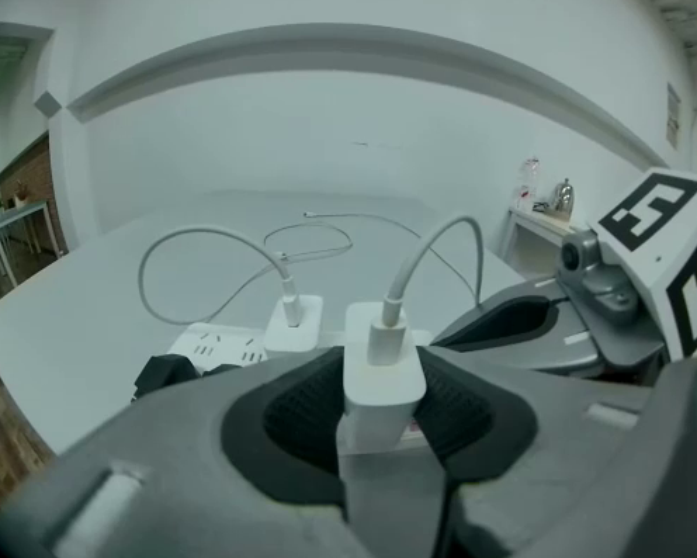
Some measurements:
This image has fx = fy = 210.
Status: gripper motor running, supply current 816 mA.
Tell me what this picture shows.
A wide-angle view shows a gripper holding a white charger near a power strip on a white table, with cables running across the tabletop.

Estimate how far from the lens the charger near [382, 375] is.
Looks like 0.093m.

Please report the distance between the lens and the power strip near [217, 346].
Roughly 0.160m.

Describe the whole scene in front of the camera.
A gripper with black pads holds a white charger with a cable plugged into it, above a white table. Another white charger with a cable sits on a white power strip just beyond it. In the background are white walls, a side table holding a metal kettle and a clear bottle, and part of a second gripper with a black-and-white marker on the right.

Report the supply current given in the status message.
The supply current is 816 mA.

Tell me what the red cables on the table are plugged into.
The cables are white or light grey, not red, and they are plugged into white chargers.

